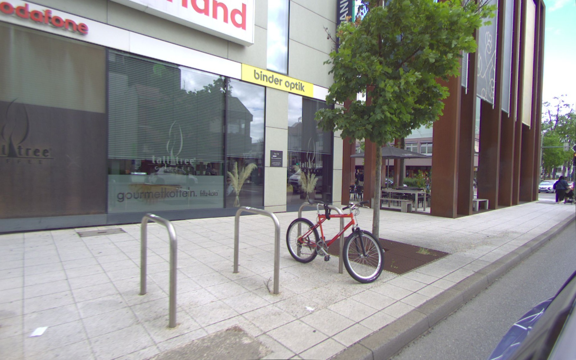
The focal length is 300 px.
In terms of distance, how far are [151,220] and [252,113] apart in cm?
418

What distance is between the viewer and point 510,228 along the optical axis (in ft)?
26.6

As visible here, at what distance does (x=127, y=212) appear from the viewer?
6.99 metres

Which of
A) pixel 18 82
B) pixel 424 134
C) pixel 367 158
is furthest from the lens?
pixel 424 134

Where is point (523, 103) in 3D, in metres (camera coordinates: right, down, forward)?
(13.01, -3.81, 16.17)

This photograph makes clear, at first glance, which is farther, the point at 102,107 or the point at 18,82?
the point at 102,107

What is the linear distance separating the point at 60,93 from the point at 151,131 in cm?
191

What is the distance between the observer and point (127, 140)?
699cm

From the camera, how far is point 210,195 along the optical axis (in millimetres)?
8373

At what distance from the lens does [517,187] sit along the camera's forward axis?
1637 centimetres

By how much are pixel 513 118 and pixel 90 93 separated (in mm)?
18190

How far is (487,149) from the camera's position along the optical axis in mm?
13652

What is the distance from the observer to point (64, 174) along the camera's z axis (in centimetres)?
621

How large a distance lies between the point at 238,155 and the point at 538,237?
7846mm

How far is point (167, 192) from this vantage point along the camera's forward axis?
24.7 ft

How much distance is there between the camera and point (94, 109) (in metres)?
6.54

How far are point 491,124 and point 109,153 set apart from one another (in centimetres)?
1512

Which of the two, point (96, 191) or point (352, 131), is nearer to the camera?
point (352, 131)

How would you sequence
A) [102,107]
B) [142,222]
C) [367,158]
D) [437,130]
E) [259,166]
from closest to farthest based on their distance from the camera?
1. [102,107]
2. [142,222]
3. [259,166]
4. [437,130]
5. [367,158]

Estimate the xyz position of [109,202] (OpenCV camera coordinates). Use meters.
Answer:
(-3.96, 0.56, 6.72)

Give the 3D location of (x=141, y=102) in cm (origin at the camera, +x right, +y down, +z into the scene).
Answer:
(-344, -173, 717)

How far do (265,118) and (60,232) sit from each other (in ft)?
19.5

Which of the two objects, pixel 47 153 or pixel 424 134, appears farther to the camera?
pixel 424 134
